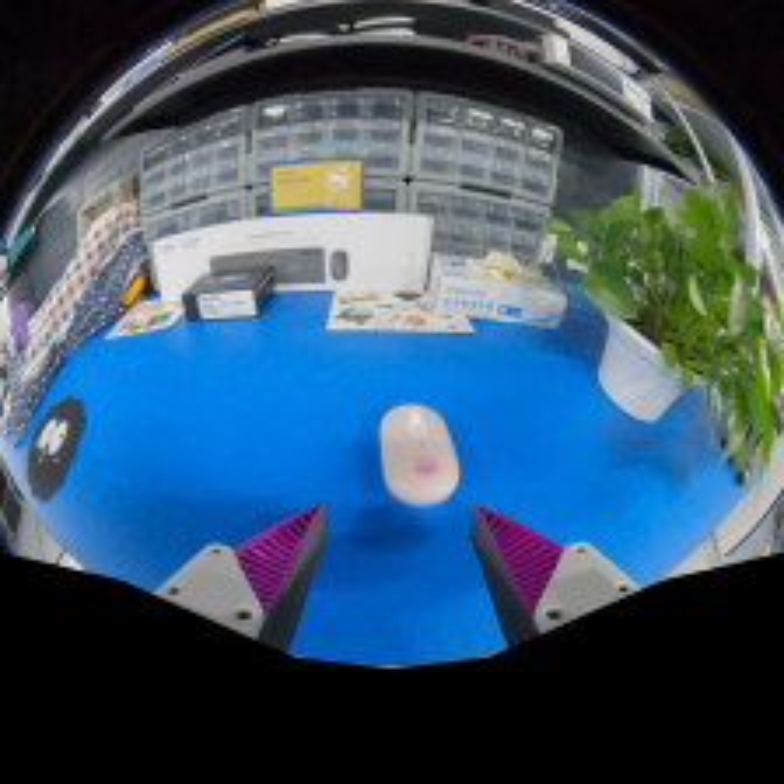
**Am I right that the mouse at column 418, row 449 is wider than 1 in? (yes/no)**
Yes.

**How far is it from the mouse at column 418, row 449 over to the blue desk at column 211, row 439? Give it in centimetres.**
19.8 cm.

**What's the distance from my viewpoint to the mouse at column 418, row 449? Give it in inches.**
9.1 in.

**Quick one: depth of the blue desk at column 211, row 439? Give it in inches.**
10.2 in.

